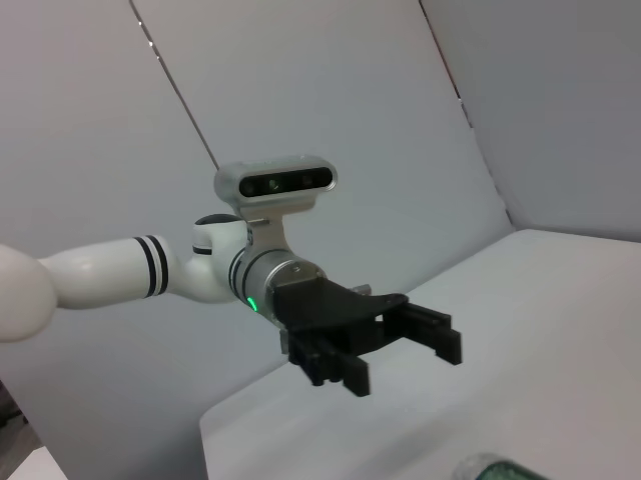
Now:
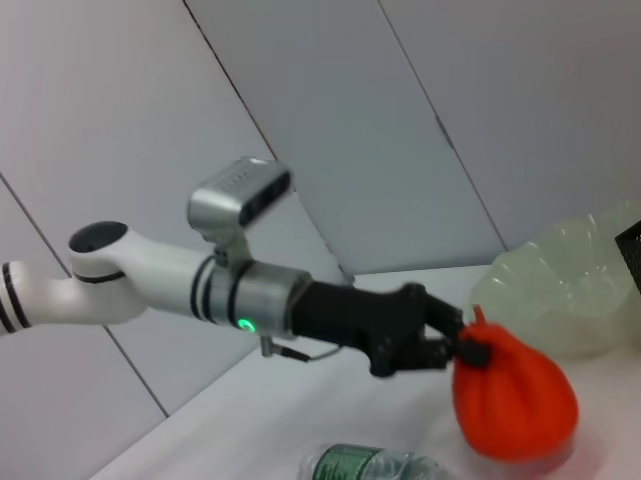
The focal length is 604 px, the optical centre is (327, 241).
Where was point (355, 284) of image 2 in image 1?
[525, 239]
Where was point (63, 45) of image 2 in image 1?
out of view
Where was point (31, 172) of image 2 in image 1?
[204, 87]
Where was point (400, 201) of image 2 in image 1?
[601, 156]
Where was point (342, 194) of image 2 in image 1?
[527, 137]
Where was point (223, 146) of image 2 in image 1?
[399, 70]
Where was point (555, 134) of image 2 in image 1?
out of view
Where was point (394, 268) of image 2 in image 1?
[576, 229]
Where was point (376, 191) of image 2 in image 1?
[571, 140]
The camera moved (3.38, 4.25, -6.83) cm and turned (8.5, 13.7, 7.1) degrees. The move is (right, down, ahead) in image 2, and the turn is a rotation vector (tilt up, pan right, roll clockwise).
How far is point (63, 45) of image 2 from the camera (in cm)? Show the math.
In image 1: out of view, so can't triangulate
Estimated depth ≈ 90.7 cm
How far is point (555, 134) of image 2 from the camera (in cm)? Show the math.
In image 1: out of view, so can't triangulate
Estimated depth ≈ 65.1 cm
